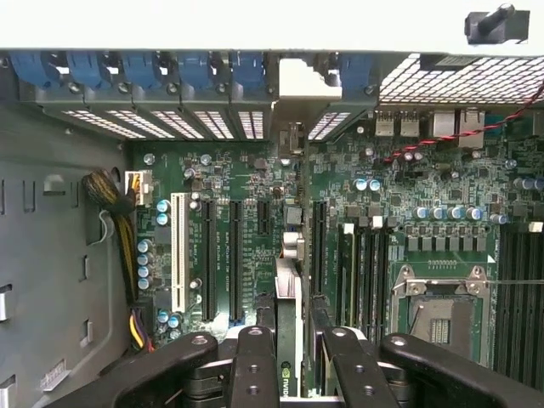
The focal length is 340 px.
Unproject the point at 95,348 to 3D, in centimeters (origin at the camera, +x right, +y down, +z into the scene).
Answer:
(-10.9, 8.7, 20.6)

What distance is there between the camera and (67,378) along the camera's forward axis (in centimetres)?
17.7

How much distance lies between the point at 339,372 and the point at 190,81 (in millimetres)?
112

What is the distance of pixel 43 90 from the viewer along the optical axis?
13.6 cm

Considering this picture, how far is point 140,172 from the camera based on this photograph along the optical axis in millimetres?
225

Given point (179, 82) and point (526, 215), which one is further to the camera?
point (526, 215)

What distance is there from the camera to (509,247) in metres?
0.25

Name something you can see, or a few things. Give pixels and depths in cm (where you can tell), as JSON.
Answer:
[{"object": "gpu", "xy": [289, 378]}, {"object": "motherboard", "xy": [408, 183], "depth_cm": 25.0}, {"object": "processor socket", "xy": [442, 309], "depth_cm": 25.3}]

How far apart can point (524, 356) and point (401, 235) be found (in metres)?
0.14

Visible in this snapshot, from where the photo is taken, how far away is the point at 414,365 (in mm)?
92

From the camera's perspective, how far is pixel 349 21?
9.7cm

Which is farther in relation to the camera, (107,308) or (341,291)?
(341,291)

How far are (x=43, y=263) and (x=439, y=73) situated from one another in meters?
0.21

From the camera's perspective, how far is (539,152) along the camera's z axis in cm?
25.1

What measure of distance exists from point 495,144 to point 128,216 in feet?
0.90

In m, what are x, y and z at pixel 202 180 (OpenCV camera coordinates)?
(-0.051, -0.020, 0.248)

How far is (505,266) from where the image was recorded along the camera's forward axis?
250 mm

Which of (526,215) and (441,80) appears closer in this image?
(441,80)
